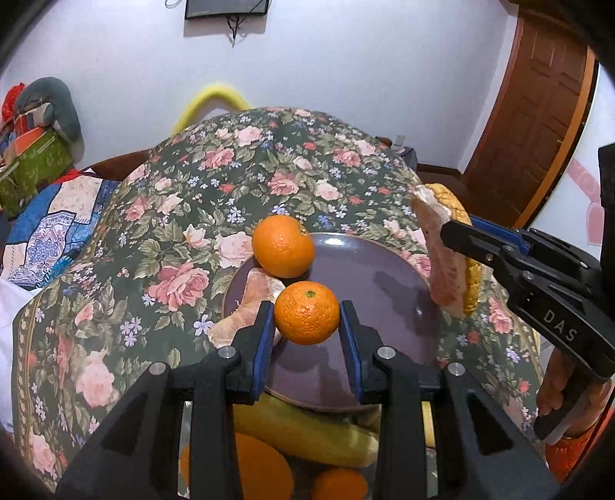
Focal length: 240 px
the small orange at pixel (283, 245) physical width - 6.1 centimetres.
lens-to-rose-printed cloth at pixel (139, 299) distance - 17.5 centimetres.
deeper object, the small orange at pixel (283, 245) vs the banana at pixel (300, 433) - The small orange.
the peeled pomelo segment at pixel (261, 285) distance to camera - 20.8 centimetres.
